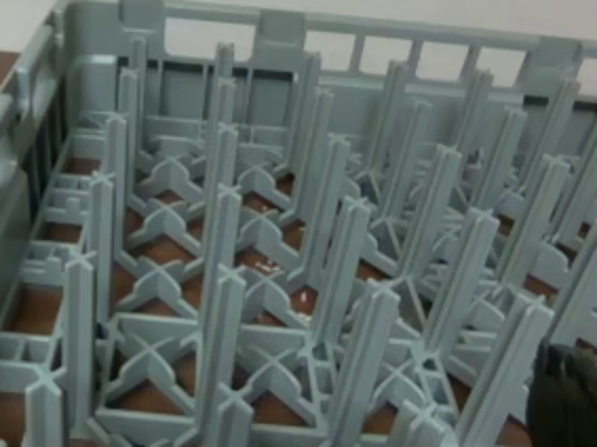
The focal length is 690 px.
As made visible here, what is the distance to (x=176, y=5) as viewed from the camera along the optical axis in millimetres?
418

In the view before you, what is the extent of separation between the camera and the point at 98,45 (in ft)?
1.374

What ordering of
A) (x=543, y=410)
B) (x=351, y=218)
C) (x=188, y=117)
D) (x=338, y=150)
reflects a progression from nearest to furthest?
(x=543, y=410), (x=351, y=218), (x=338, y=150), (x=188, y=117)

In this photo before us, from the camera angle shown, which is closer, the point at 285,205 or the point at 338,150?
the point at 338,150

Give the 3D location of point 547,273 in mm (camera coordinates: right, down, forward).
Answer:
(132, 25, 404)

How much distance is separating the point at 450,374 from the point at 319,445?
0.087 metres

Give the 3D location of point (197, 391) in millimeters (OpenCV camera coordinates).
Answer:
(-40, 65, 272)

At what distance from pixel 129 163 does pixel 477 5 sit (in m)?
0.360

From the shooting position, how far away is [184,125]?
44.1cm

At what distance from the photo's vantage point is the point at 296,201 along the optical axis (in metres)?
0.414

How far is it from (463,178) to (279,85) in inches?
5.16

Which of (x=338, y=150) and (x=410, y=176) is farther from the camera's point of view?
(x=410, y=176)

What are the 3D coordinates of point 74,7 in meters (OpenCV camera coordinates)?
(-0.139, -0.135, 0.404)

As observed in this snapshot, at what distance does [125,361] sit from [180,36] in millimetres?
252

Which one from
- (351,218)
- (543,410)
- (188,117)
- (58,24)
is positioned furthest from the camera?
(188,117)

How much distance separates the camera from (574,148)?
1.571ft

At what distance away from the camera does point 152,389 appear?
0.287 m

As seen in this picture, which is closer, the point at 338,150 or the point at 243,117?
the point at 338,150

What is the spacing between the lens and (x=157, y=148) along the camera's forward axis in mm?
435

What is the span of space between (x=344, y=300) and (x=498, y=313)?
0.292ft

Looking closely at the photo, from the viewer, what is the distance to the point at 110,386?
0.904 ft

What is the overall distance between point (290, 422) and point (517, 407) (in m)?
0.087

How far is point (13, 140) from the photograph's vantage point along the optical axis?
310mm
